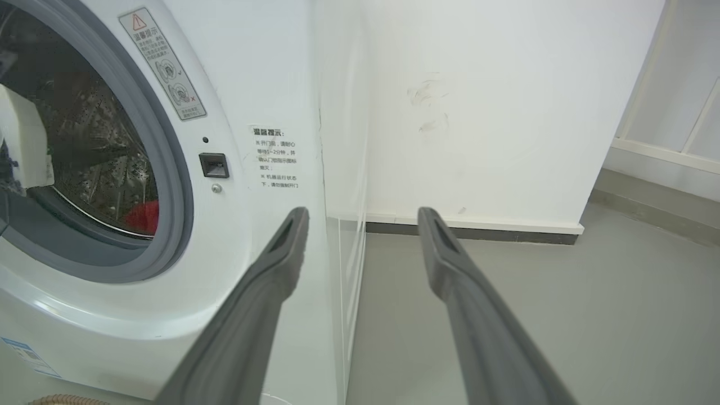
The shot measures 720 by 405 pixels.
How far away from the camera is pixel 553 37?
64.7 centimetres

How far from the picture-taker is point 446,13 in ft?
2.141

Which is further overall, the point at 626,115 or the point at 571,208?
the point at 626,115

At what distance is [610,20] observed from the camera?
0.617m

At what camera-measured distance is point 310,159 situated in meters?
0.206

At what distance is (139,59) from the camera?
0.203 meters

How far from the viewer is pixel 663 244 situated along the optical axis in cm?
88.5

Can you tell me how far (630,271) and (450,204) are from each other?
0.551 meters

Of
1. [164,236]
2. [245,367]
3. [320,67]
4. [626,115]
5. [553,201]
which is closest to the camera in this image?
[245,367]

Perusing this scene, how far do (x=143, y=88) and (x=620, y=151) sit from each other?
1.657 meters

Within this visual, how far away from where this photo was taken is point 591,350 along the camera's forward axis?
0.573 metres

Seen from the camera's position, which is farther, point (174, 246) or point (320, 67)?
point (174, 246)

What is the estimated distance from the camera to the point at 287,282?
0.087m

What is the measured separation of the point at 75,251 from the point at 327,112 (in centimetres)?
39.5

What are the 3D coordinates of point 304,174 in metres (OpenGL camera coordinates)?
(-0.042, 0.019, -0.213)

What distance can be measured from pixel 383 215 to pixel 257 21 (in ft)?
2.581

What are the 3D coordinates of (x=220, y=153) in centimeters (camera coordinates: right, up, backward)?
(-11.6, 3.8, -23.3)

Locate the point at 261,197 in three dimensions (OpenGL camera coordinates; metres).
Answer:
(-0.079, 0.002, -0.226)

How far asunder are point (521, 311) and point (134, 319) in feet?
2.521

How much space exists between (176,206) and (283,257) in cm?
23.3

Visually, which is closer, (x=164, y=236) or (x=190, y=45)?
(x=190, y=45)

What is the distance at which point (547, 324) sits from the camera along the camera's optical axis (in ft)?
2.084

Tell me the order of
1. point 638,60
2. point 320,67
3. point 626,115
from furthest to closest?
point 626,115 > point 638,60 > point 320,67
